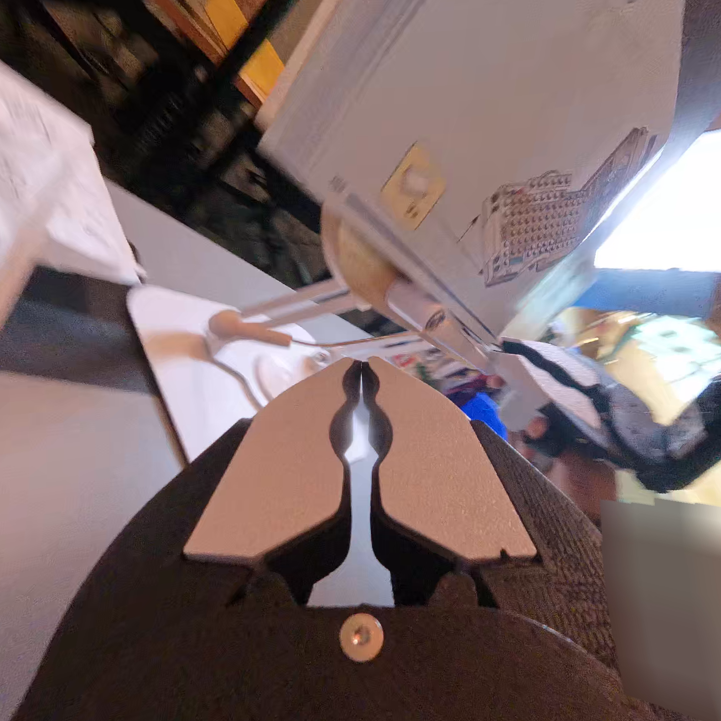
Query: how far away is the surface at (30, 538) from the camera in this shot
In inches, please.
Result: 5.3in.
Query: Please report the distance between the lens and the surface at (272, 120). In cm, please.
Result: 8.8cm.
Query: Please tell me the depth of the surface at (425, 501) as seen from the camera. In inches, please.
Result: 2.8in.
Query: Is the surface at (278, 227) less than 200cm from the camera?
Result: No.
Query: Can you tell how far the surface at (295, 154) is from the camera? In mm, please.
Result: 94mm.
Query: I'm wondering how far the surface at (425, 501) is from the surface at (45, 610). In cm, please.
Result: 14.9cm.
